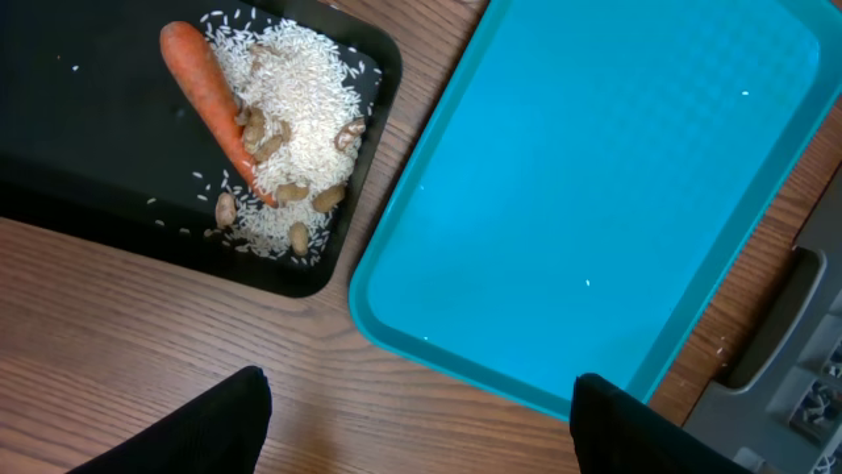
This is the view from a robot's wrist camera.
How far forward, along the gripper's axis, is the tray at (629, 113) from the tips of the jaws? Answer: 286 millimeters ahead.
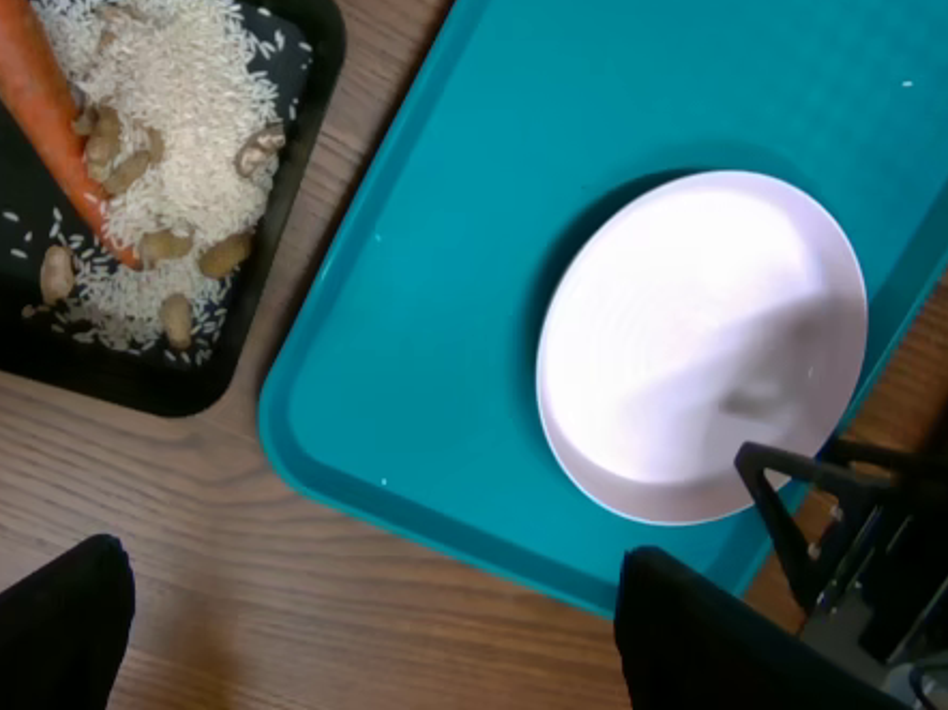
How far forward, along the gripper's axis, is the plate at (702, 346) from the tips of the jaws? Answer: 257 millimeters ahead.
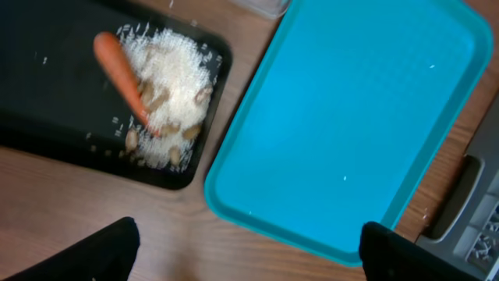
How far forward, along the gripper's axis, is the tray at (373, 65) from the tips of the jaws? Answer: 293 millimeters ahead.
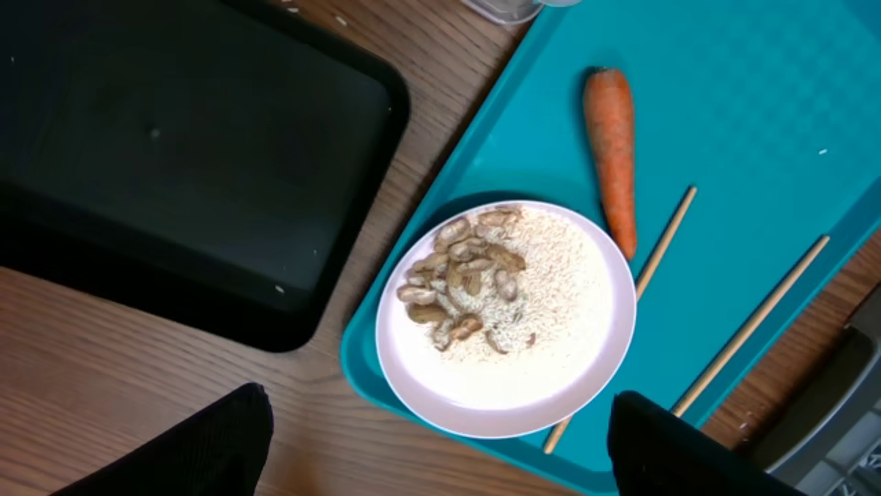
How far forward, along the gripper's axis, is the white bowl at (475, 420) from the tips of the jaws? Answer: 179 millimeters ahead.
